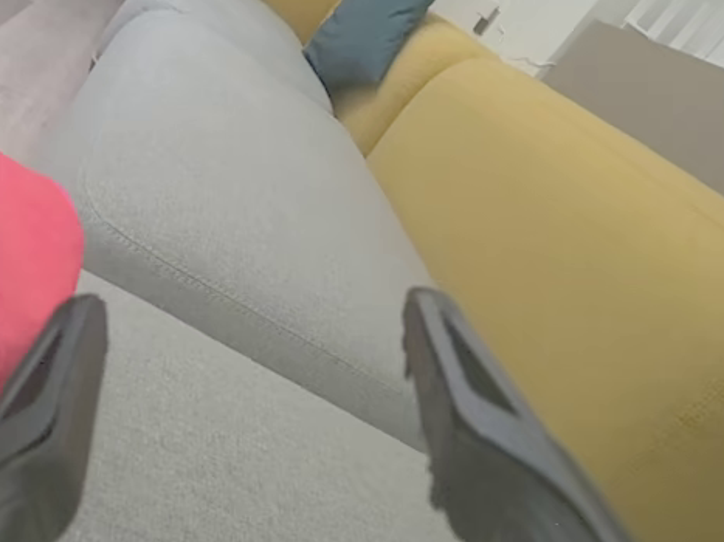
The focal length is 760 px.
Q: In this picture, how far from the camera is the teal pillow @ (383, 8) in cm? Roughly is fine.
A: 194
Q: In this picture, how far from the camera is the surface at (455, 129) in cm? Roughly is fine.
A: 148
Q: In this picture, how far from the camera is the surface at (419, 245) in cm? Roughly is fine.
A: 132
Q: In this picture, how far from the camera is the surface at (61, 264) in cm? Roughly is fine.
A: 27
Q: In this picture, how far from the camera is the surface at (605, 113) in cm? Roughly is fine.
A: 171
Q: In this picture, how far from the camera is the surface at (414, 268) in cm? Roughly is fine.
A: 110
Q: Find the distance between the surface at (496, 253) and the camera. [cm] Roughly is fine.
A: 114
